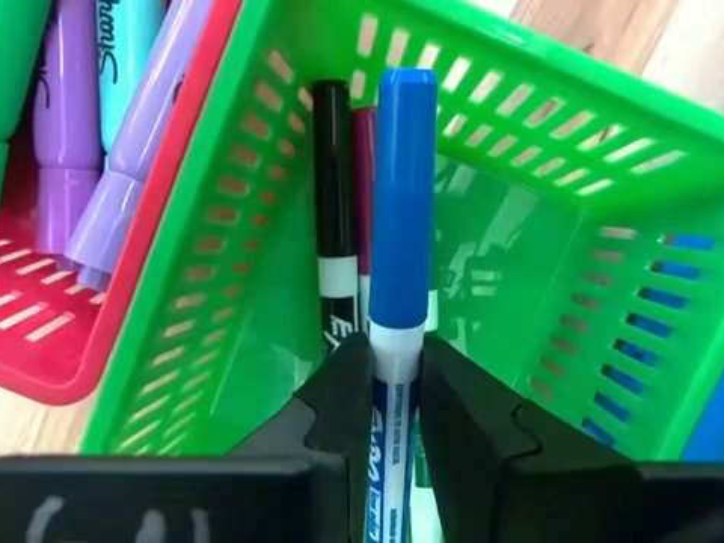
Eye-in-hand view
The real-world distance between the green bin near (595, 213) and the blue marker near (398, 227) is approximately 84 millimeters.
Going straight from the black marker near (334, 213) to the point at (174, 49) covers 54 millimeters.
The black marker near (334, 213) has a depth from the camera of 129 millimeters.
